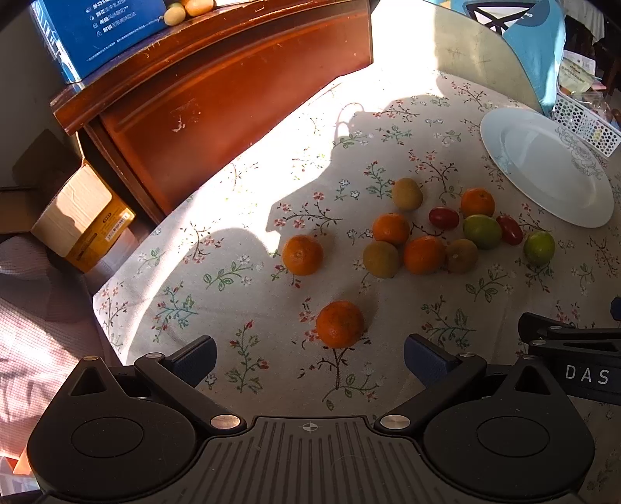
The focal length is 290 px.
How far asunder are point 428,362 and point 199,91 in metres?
0.306

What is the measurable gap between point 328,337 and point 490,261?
0.151m

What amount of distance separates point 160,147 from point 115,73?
10.0cm

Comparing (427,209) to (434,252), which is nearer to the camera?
(434,252)

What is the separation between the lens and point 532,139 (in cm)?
27.0

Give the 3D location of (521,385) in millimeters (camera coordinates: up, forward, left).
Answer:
(-39, 71, -69)

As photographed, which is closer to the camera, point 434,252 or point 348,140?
point 434,252

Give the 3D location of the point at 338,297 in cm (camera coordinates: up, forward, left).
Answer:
(-2.2, 21.6, -2.0)

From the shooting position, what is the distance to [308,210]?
26.4 cm

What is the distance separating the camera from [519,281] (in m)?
0.197

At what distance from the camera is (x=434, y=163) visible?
272mm

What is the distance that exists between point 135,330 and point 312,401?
0.166 meters

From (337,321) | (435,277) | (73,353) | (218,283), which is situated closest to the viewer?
(337,321)

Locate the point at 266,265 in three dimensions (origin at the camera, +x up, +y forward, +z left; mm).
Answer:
(2, 239, 37)

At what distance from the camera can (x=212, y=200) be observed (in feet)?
0.948

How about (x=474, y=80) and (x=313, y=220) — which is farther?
(x=474, y=80)

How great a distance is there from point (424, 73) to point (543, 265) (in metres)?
0.356

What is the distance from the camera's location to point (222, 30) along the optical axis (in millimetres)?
201

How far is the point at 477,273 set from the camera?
0.207m

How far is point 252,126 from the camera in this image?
0.326 meters

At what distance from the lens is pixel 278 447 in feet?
0.173

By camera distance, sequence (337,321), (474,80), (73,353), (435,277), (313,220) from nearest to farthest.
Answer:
(337,321)
(435,277)
(313,220)
(73,353)
(474,80)

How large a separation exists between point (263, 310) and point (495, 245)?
196 mm
